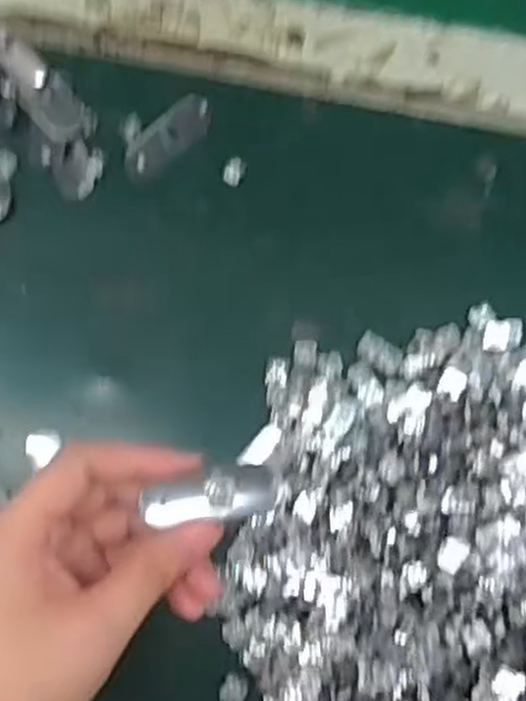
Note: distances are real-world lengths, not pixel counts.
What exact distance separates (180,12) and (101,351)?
17.6 cm

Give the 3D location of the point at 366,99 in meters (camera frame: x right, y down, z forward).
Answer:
(0.050, -0.124, 0.391)

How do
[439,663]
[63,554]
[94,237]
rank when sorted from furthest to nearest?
[94,237]
[439,663]
[63,554]

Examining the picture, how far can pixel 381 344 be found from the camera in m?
0.365

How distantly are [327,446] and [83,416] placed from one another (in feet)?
0.367

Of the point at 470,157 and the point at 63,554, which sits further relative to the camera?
the point at 470,157

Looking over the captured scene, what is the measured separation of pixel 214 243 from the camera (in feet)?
1.226

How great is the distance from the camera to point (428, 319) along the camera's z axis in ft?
1.215

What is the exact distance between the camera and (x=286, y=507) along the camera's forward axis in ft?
1.128

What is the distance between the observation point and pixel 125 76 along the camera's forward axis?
384 millimetres

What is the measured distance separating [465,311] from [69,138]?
0.207 m

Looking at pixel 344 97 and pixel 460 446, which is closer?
pixel 460 446

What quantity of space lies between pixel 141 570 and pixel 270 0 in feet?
0.946

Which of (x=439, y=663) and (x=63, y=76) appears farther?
(x=63, y=76)

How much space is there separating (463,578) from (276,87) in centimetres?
24.7

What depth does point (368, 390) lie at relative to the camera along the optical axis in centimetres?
36.1

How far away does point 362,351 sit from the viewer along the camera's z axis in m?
0.365

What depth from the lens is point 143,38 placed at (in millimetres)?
388

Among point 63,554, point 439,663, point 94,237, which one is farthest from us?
point 94,237

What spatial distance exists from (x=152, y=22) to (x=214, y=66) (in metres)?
0.038

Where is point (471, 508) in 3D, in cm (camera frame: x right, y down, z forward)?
(9.0, 7.0, 35.0)

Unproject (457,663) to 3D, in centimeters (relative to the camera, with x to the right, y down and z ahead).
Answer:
(8.0, 13.1, 33.1)

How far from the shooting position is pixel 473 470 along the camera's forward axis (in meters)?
0.354
